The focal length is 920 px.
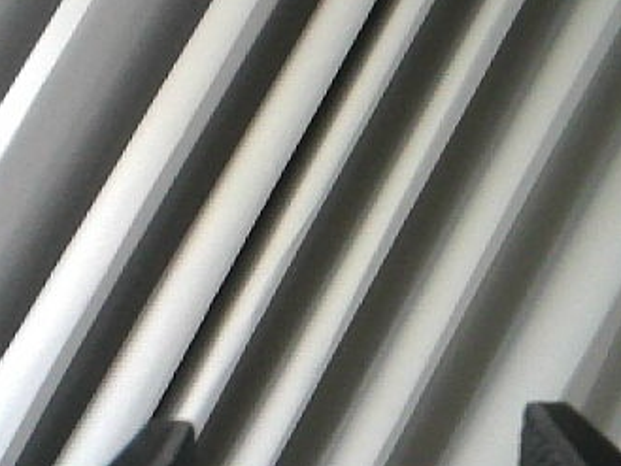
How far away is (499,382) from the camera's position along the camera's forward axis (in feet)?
2.869

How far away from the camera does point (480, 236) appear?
85.2cm

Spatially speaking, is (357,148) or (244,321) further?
(357,148)

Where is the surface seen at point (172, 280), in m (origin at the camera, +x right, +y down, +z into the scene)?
(-0.121, 0.042, 0.829)

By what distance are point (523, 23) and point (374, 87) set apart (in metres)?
0.176

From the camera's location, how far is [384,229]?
846 millimetres

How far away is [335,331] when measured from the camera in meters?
0.835

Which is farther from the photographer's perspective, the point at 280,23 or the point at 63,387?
the point at 280,23

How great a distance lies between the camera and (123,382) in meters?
0.813

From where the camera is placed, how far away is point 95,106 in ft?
2.821

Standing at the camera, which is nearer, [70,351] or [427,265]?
[70,351]

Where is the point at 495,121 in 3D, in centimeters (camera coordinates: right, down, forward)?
(17.8, -10.7, 88.1)

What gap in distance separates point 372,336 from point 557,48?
0.330 m

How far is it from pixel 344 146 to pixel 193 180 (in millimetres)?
143

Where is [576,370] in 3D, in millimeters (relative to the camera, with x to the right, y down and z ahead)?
(250, 129, 853)

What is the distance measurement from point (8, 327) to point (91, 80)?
0.764ft

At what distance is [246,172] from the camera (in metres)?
0.837

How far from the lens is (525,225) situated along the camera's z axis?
35.65 inches

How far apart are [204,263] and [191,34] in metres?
0.235

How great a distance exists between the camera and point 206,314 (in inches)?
32.94

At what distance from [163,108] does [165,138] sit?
29 mm
